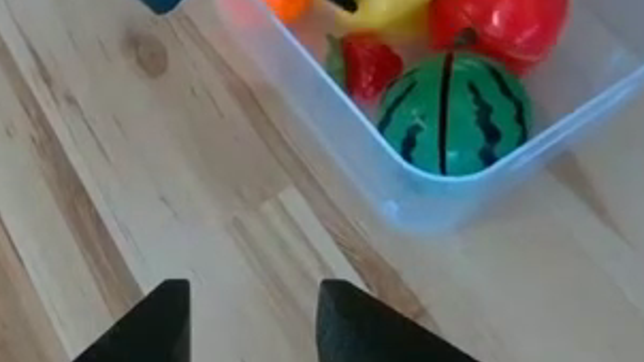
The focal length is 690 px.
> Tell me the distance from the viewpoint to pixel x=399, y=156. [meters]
Approximately 0.275 meters.
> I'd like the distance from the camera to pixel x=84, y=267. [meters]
Approximately 0.314 meters.
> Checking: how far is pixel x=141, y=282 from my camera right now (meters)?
Approximately 0.311 meters.
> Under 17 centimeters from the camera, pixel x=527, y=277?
No.
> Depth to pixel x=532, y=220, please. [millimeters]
Approximately 327 millimeters.
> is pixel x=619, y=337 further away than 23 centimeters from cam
Yes.
